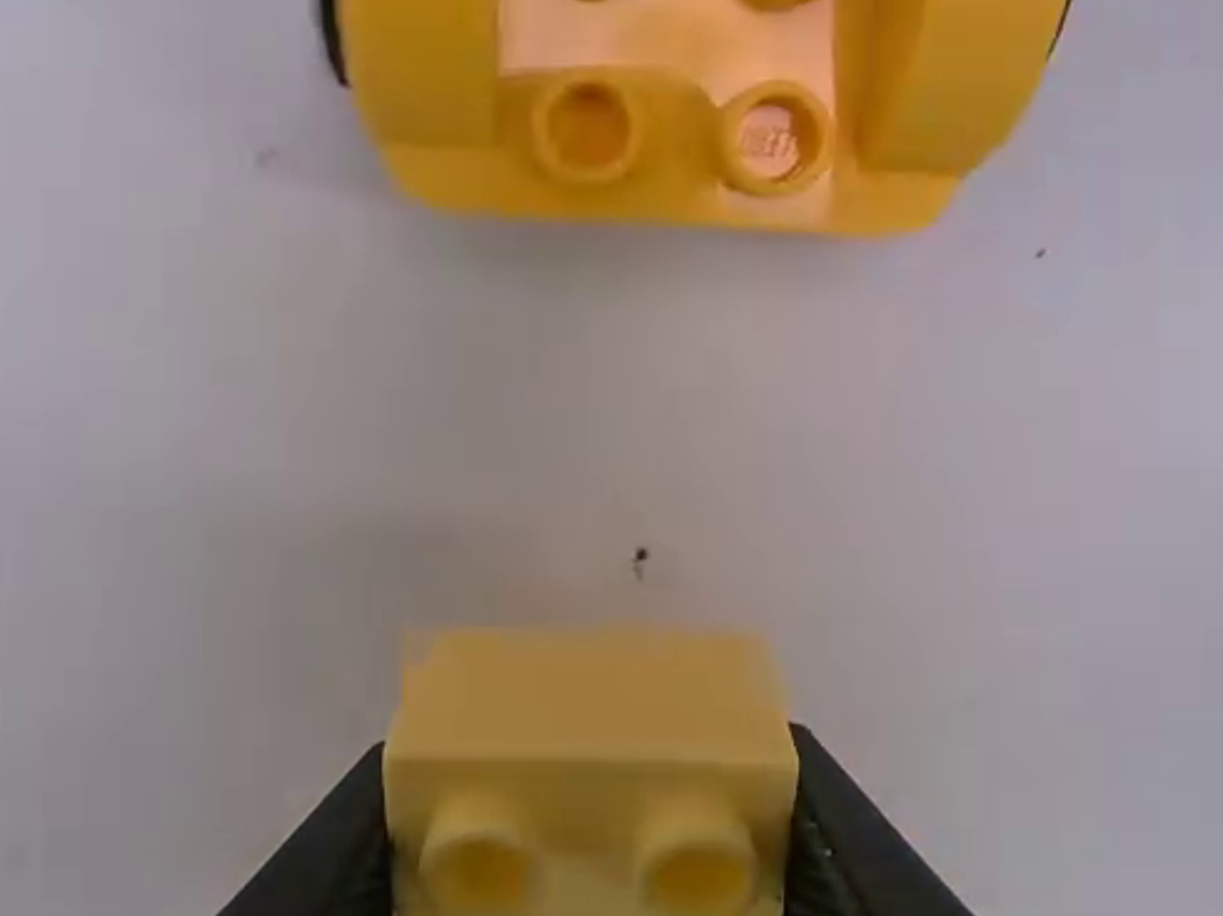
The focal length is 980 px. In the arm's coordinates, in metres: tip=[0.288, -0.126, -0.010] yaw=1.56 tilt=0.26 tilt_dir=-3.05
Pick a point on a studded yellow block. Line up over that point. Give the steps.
Studded yellow block: pixel (587, 837)
Spot straight below the gripper: (588, 790)
Gap right in the image ≈ 0.000 m
Gap up in the image ≈ 0.007 m (measured parallel to the ground, though from here the point appears below the landing spot)
Image right, in the arm's axes = (cos(yaw), sin(yaw)) = (cos(1.56), sin(1.56)) = (0.011, 1.000)
Image up, in the arm's axes = (-sin(yaw), cos(yaw)) = (-1.000, 0.011)
Move = gap right · image right + gap up · image up = 0.000 · (0.011, 1.000) + 0.007 · (-1.000, 0.011) = (-0.007, 0.000) m
New position = tip + move = (0.288, -0.126) + (-0.007, 0.000) = (0.281, -0.126) m
Length of the move = √((-0.007)² + 0.000²) = 0.007 m
Already lined up (within 0.02 m)? 0.007 < 0.02, so yes
